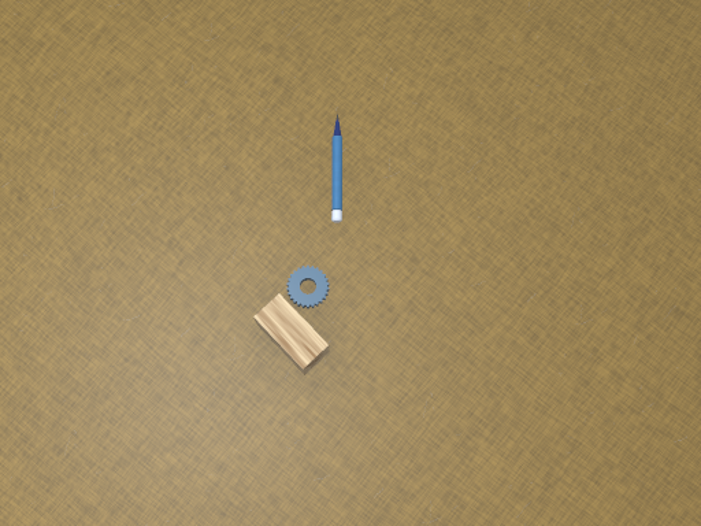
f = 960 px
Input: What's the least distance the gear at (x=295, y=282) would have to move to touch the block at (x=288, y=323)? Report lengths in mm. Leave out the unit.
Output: 6
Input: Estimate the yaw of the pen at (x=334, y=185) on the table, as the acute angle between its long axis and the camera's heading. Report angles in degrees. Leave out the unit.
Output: 1
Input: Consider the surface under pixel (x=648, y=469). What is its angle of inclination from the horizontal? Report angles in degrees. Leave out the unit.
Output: 0
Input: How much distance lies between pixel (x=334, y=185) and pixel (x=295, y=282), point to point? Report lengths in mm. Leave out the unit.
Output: 88
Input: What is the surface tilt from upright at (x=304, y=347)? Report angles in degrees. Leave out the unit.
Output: 90
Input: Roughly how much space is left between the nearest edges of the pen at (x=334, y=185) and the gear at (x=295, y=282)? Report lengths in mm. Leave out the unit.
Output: 41
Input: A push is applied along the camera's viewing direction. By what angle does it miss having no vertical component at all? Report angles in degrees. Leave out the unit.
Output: 76
